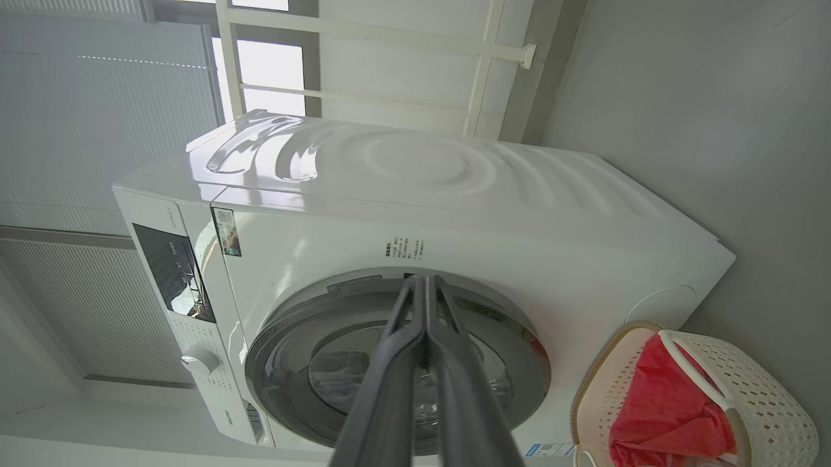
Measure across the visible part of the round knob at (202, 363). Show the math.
Physical size: about 5.6 cm
Opposite edges: (186, 351), (212, 371)
Size in the image = sqrt((212 - 186)^2 + (371 - 351)^2) = 33 px
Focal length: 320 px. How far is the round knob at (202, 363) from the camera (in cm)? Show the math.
Distance from the camera = focal length * physical size / size in the image = 320 * 5.6 / 33 = 54.3 cm
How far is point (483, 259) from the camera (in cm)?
40.5
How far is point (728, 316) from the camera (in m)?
0.430
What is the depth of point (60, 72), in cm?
127.5
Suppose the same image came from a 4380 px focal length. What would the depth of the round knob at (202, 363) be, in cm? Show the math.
Distance from the camera = focal length * physical size / size in the image = 4380 * 5.6 / 33 = 743.3 cm
